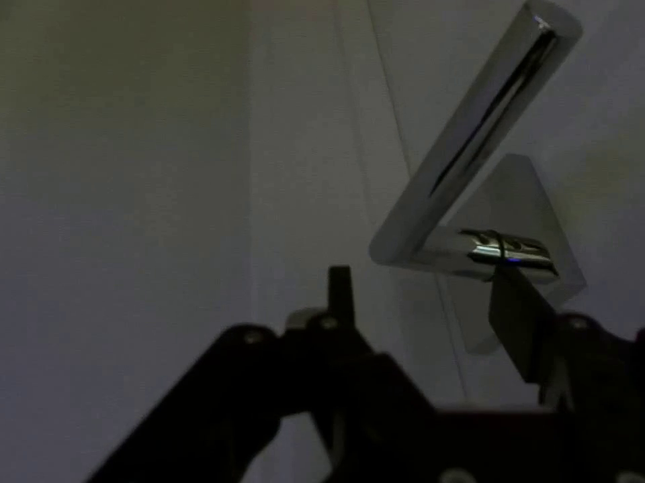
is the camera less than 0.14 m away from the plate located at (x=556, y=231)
No.
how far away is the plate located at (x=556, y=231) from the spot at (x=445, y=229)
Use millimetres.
Estimated: 46 mm.
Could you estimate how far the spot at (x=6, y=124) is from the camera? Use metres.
It's about 0.404 m away.
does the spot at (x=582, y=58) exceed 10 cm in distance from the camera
Yes.
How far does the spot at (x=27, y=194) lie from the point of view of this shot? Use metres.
0.367 m, roughly.
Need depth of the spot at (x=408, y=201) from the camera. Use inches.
Looks like 7.2 in.
